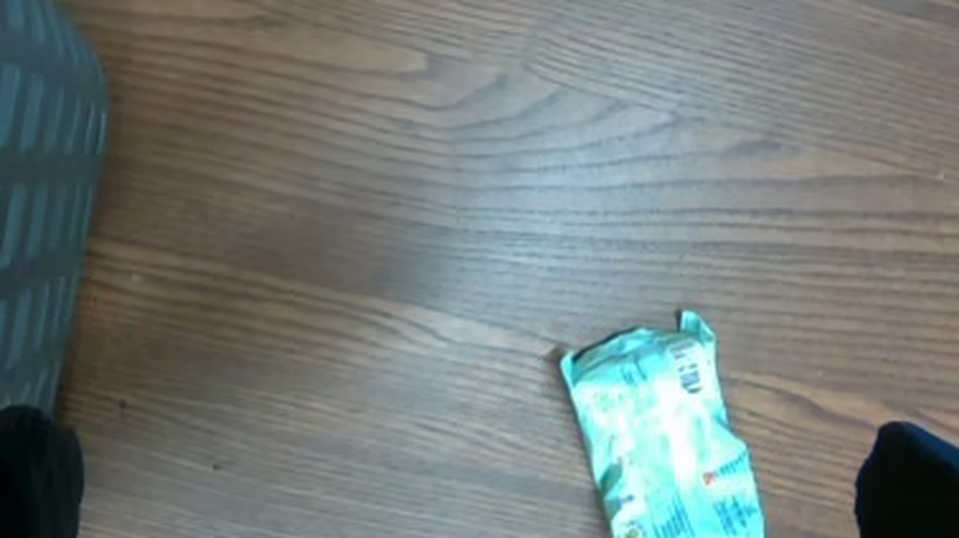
### Please report the left/right offset of the packet at (668,455) from the gripper.
A. left by 9.7cm
B. right by 9.7cm
B

### How much does the wrist need to advance for the fingertips to be even with the packet at (668,455)?
A. 33.5cm
B. 21.6cm
C. 14.0cm
D. 9.0cm
B

